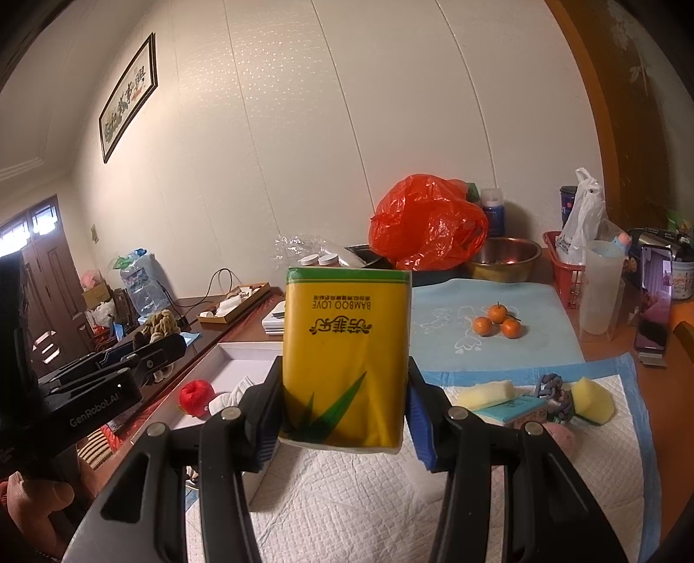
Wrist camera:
If you numbered the red plush apple and the yellow tissue pack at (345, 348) from right to left, which would get number 1: the red plush apple or the yellow tissue pack?
the yellow tissue pack

Answer true or false: the yellow tissue pack is to the left of the red plush apple.
false

If someone accidentally deleted half the image and the part of the red basket at (567, 274) survived, which half went, right or left?
left

Suppose you skip the yellow tissue pack except when it is nearer the camera than the red plush apple. Do you skip the yellow tissue pack?
no

Because of the red basket at (567, 274), which side of the frame is the risky lane, right or left?
right

